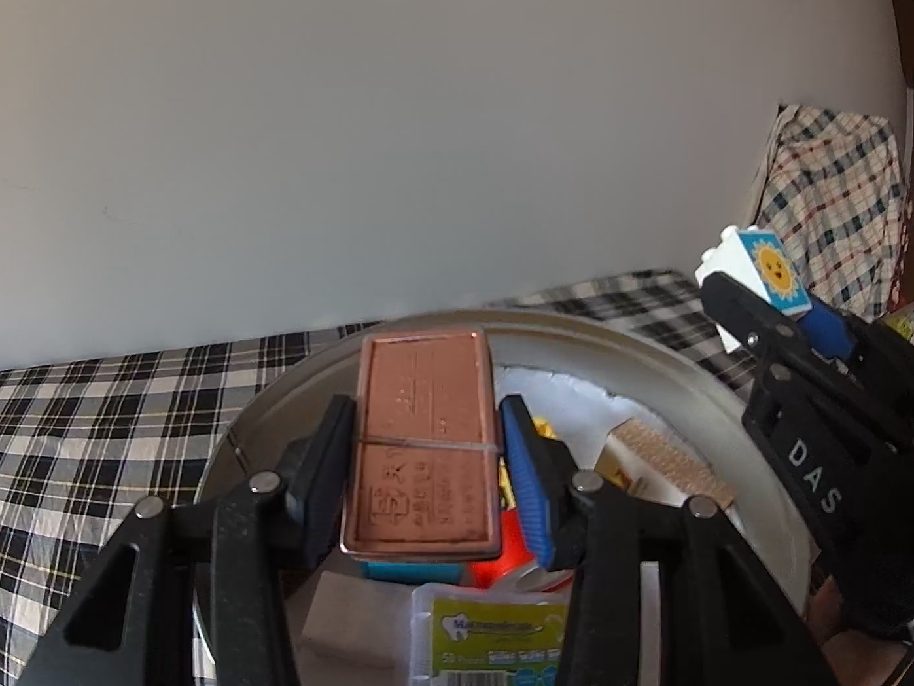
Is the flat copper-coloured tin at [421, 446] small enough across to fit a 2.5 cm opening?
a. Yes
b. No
b. No

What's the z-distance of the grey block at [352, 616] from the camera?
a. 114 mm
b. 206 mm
a. 114 mm

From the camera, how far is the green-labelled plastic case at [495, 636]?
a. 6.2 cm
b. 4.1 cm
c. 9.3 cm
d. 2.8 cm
c. 9.3 cm

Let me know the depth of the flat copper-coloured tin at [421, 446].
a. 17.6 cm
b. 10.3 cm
b. 10.3 cm

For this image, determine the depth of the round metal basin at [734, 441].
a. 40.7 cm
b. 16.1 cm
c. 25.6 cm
b. 16.1 cm

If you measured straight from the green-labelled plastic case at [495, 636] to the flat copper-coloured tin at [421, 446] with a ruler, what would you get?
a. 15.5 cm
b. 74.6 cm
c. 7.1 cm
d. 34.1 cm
c. 7.1 cm

